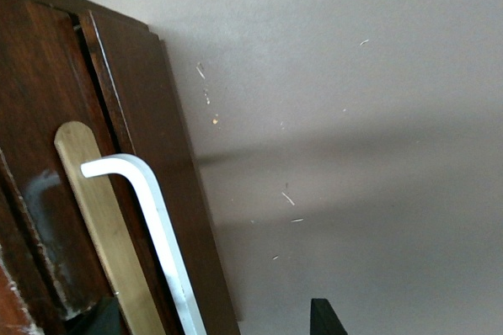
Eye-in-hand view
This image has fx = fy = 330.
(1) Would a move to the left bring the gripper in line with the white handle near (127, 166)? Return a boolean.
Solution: true
